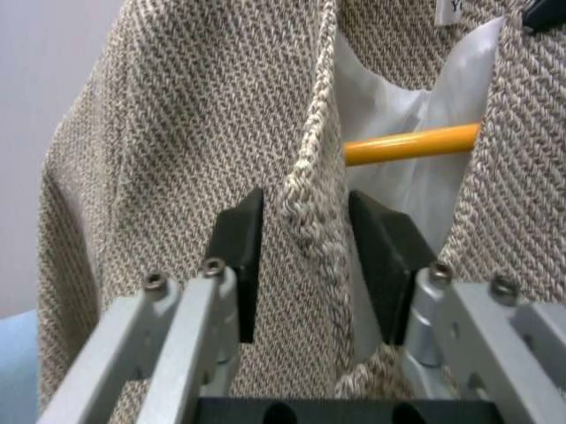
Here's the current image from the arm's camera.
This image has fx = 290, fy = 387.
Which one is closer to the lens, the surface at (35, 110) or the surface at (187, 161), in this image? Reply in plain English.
The surface at (187, 161) is nearer the lens.
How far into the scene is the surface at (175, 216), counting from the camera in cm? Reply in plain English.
Close to 17.9 centimetres.
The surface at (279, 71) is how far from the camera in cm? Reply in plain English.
It's 16.2 centimetres away.
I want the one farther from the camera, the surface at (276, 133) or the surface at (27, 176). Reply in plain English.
That would be the surface at (27, 176).
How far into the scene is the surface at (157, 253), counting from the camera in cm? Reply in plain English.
Approximately 17.7 centimetres.
